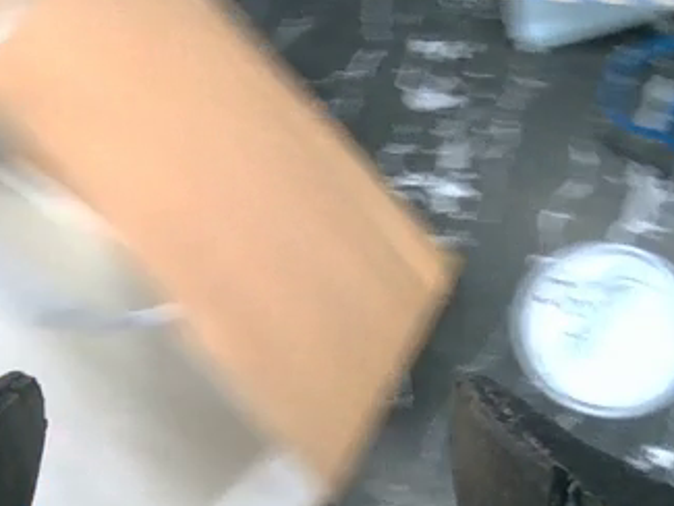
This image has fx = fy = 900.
Estimate how far from the lens the spot at 527,490 is. (Unit: millimeters) Number only. 102
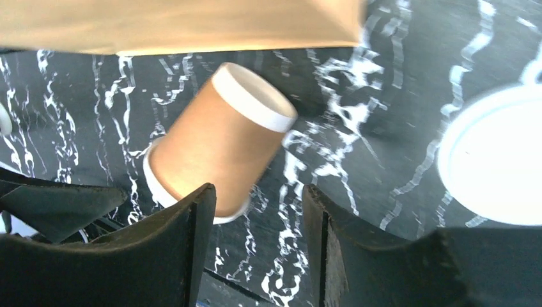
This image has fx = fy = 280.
Estimate how far from the lens the spot at 141,288 is. (Unit: millimeters) Number only. 67
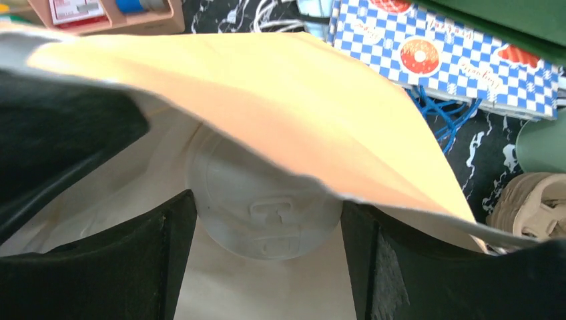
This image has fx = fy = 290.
Estimate how far from the lens the spot at 500,191 is. (Unit: millimeters) Number only. 402
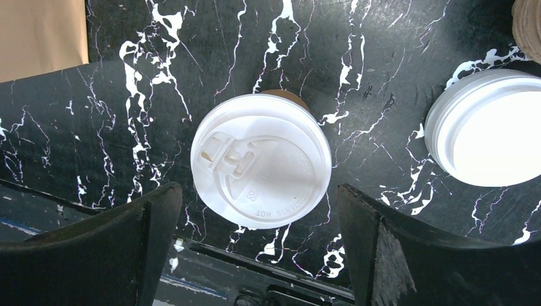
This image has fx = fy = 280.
Estimate how far from the lens the spot at 149,249 is. (Unit: millimeters) Number only. 110
